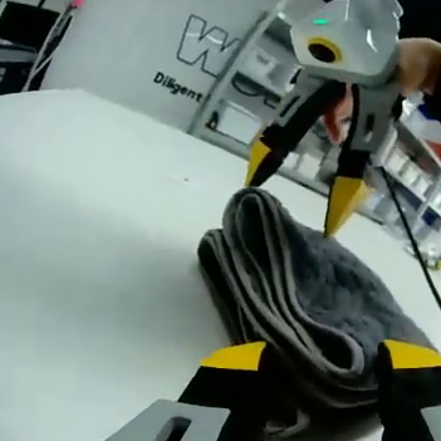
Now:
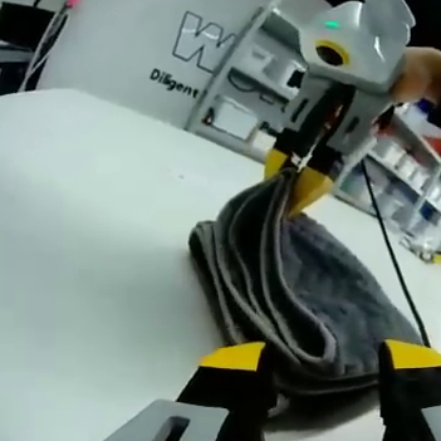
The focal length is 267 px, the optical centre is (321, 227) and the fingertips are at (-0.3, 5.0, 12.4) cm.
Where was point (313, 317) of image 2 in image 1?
[333, 331]
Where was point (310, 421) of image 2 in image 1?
[333, 436]
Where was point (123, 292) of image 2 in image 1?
[132, 296]
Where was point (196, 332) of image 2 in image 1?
[207, 341]
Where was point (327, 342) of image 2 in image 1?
[352, 352]
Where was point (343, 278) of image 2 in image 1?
[358, 288]
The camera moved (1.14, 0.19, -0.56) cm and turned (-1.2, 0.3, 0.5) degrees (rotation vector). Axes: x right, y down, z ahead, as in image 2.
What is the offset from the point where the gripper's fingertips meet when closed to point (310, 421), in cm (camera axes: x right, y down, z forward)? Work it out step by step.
Same point in image 1: (333, 436)
Lens distortion: too large to triangulate
Depth by eye ≈ 13.1 cm
Right of the camera ≈ -0.6 cm
Down from the camera ≈ 11.8 cm
Offset = (right, down, depth) - fingertips = (-0.6, 11.8, 13.1) - (-0.3, 5.0, 12.4) = (-0.3, 6.8, 0.7) cm
Between the fingers? no
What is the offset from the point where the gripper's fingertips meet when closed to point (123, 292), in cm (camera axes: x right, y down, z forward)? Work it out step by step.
Same point in image 1: (132, 296)
Lens distortion: too large to triangulate
Depth by eye ≈ 13.6 cm
Right of the camera ≈ -12.9 cm
Down from the camera ≈ 4.2 cm
Offset = (right, down, depth) - fingertips = (-12.9, 4.2, 13.6) - (-0.3, 5.0, 12.4) = (-12.6, -0.8, 1.2) cm
Between the fingers? no
